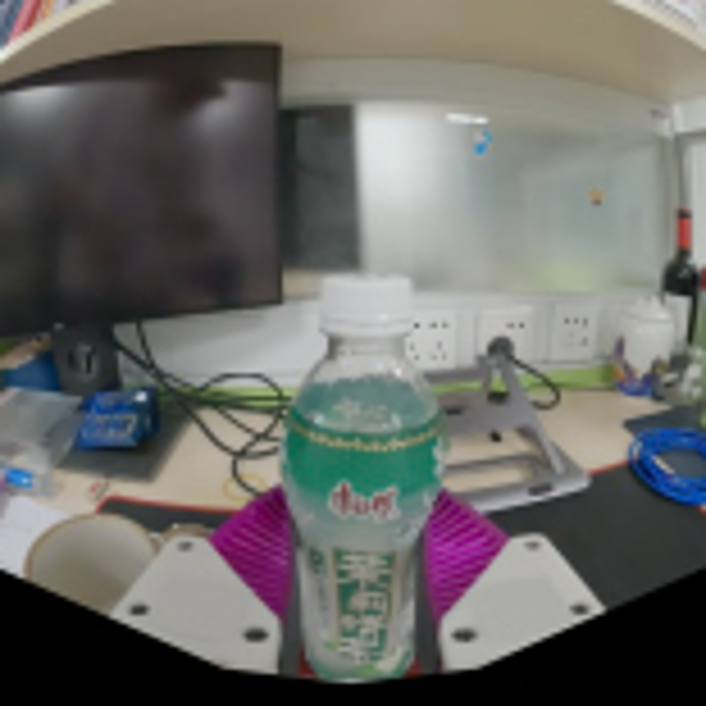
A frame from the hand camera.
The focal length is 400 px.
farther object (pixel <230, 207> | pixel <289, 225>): Pixel <289, 225>
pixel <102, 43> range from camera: 256 mm
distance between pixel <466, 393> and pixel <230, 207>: 349 mm
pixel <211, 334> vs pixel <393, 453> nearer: Pixel <393, 453>
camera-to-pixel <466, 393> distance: 467 mm
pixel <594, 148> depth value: 465 mm
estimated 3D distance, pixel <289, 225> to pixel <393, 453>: 467 mm
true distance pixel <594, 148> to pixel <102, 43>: 678 mm
